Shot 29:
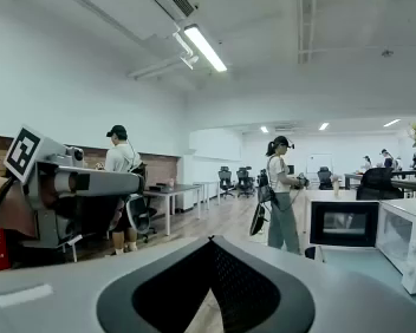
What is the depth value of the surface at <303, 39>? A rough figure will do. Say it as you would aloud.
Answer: two hundred forty centimetres
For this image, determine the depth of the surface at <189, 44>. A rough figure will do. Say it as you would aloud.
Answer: two hundred forty-three centimetres
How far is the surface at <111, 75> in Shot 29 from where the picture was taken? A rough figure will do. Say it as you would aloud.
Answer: two hundred fifty-one centimetres
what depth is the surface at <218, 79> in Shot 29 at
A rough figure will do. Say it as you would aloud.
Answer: three hundred ninety-one centimetres
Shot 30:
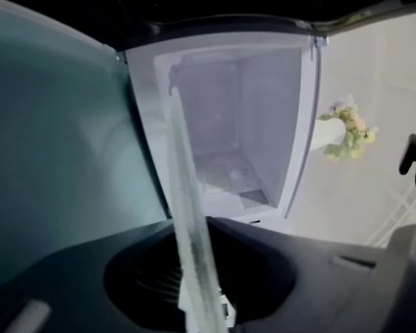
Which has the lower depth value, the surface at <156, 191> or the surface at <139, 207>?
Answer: the surface at <139, 207>
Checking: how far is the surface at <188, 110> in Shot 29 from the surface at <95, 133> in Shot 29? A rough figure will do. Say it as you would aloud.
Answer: two hundred fifty-one centimetres
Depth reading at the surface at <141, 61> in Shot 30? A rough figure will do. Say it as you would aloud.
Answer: twelve centimetres
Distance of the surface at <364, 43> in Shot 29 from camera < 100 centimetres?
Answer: no
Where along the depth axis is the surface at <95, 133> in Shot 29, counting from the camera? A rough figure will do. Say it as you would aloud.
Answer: two hundred forty centimetres
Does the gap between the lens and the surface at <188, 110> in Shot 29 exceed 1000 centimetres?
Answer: no
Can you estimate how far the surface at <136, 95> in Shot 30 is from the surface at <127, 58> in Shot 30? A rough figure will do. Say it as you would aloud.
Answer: four centimetres
